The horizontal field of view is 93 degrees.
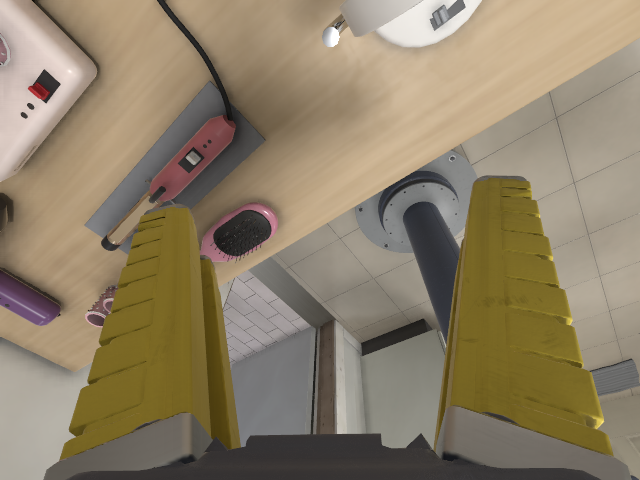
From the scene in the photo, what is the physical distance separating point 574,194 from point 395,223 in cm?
81.9

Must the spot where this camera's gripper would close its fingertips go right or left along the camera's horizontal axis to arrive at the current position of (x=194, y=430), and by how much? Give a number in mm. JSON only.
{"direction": "left", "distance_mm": 28}

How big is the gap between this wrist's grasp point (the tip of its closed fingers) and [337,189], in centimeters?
26.8

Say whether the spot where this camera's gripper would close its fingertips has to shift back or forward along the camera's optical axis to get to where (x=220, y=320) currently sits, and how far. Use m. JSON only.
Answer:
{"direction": "back", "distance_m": 0.020}

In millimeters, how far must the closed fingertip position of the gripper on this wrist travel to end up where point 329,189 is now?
268

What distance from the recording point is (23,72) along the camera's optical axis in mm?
294

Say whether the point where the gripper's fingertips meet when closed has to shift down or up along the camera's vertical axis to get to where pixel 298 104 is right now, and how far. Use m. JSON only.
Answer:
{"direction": "up", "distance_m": 0.149}

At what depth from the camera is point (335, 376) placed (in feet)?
5.270

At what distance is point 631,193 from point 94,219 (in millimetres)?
1933

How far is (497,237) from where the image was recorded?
0.093 meters

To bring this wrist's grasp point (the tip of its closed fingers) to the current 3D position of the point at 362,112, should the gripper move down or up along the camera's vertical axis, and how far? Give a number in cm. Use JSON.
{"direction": "up", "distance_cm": 14.1}

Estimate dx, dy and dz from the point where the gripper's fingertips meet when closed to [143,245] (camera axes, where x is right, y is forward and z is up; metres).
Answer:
(-0.070, -0.034, -0.007)

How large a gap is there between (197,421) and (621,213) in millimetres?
1956

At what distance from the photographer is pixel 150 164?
0.391 m

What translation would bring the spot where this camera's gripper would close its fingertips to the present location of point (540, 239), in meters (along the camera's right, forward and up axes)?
(0.060, -0.058, -0.005)

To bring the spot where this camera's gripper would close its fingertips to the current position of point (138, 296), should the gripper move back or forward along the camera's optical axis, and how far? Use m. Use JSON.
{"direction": "back", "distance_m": 0.057}

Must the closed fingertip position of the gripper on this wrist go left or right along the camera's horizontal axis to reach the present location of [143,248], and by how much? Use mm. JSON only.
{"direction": "left", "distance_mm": 68}

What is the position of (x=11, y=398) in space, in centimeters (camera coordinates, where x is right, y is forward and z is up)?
(-61.5, 60.8, -31.6)

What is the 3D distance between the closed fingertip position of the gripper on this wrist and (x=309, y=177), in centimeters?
26.4

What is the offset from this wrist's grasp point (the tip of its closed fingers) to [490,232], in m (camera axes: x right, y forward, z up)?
(0.049, -0.052, -0.003)
